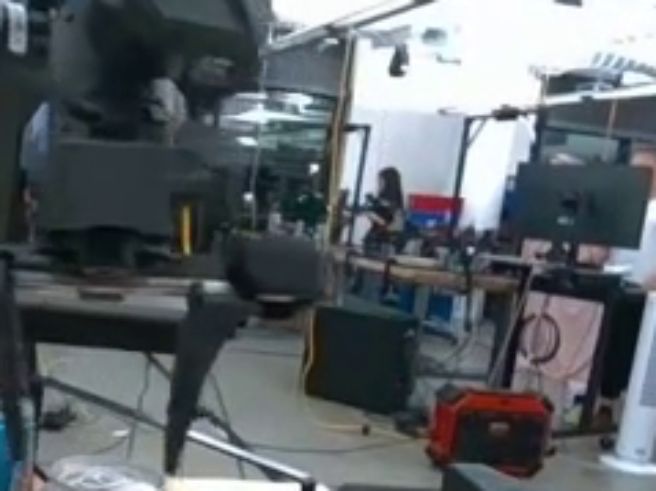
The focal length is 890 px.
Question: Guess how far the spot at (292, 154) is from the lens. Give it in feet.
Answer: The depth is 18.7 ft.

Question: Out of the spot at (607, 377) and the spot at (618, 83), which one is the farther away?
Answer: The spot at (618, 83).

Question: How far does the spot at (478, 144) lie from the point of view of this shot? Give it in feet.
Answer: Somewhere near 19.2 ft.

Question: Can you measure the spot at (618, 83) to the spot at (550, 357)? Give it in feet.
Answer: approx 6.4 ft

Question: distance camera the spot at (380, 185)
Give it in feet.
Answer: Estimated at 18.6 ft.

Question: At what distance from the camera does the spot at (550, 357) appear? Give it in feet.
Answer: Somewhere near 16.3 ft.

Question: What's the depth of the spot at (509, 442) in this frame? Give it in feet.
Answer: The camera is 14.4 ft from the spot at (509, 442).

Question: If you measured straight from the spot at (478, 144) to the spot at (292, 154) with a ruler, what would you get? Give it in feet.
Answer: Estimated: 3.7 ft.

